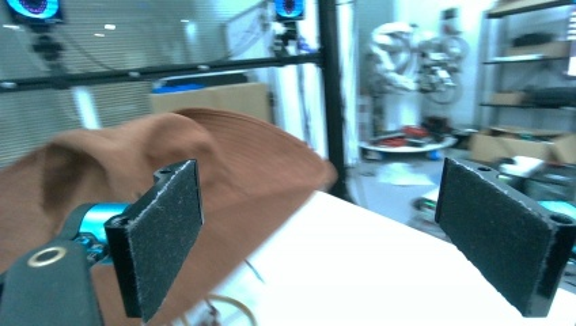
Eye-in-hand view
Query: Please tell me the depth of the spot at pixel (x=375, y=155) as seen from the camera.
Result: approx. 308.0 cm
